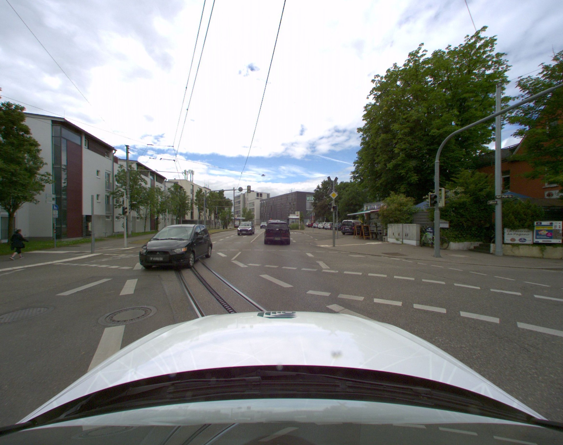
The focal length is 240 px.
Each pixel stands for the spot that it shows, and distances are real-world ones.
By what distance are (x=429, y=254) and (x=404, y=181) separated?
1223 cm

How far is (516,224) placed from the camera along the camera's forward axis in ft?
39.6

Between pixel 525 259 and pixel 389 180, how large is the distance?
41.4 ft

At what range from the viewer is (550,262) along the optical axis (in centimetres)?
1034

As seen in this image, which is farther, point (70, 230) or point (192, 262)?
point (70, 230)

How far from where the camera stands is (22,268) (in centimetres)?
951

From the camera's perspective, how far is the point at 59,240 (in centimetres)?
2057

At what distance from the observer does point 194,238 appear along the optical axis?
350 inches

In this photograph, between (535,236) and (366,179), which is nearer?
(535,236)

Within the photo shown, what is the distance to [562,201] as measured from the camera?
44.7ft

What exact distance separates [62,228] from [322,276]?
25.4m

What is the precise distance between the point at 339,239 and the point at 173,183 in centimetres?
4753

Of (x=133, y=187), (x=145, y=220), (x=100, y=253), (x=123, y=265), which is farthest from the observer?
(x=145, y=220)

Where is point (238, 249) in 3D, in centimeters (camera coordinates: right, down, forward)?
(-255, 156, 1376)

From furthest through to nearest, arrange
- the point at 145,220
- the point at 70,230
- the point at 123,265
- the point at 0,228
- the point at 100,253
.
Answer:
the point at 145,220
the point at 70,230
the point at 0,228
the point at 100,253
the point at 123,265

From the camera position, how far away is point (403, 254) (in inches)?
501

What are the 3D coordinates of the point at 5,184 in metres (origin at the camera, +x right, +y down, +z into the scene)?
(-15.17, -2.07, 12.39)

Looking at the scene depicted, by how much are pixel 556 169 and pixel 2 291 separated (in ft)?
70.2

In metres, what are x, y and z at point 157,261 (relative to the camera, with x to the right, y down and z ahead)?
(-4.24, 1.30, 7.89)

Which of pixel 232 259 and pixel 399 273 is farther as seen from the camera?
pixel 232 259

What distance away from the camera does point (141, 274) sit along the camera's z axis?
6973 millimetres

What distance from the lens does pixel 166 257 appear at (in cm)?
780

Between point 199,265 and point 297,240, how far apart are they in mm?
12976
